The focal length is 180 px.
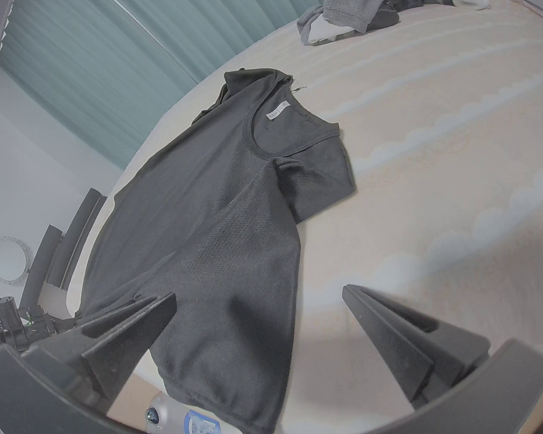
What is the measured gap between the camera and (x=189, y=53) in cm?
101.6

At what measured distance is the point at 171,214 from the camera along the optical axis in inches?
8.66

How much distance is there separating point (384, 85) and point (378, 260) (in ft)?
0.56

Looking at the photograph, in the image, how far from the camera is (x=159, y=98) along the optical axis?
4.300 ft

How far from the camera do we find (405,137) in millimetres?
109

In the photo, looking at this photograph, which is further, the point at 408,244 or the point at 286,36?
the point at 286,36

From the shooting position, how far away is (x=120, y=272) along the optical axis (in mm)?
230

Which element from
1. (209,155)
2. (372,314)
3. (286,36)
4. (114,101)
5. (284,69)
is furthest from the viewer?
(114,101)

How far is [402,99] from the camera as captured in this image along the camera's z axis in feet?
0.40

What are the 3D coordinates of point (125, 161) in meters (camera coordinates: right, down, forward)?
(-1.935, -0.721, 1.915)

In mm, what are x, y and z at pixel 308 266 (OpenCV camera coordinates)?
(22, 29, 108)

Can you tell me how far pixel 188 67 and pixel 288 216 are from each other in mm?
1709

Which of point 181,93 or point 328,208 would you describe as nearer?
point 328,208

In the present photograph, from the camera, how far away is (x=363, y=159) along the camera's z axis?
0.12m

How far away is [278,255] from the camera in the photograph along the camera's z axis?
116 millimetres

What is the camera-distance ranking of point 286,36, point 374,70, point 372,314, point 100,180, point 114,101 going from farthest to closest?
point 100,180 > point 114,101 > point 286,36 > point 374,70 > point 372,314

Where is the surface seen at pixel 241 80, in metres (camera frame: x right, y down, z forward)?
(-0.048, -0.234, 0.262)

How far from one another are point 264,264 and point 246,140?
15.3 centimetres

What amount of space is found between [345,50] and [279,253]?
0.32m

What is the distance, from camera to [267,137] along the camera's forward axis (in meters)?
0.19

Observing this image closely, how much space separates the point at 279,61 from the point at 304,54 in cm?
6.9

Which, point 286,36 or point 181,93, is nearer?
point 286,36

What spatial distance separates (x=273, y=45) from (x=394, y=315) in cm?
75.9
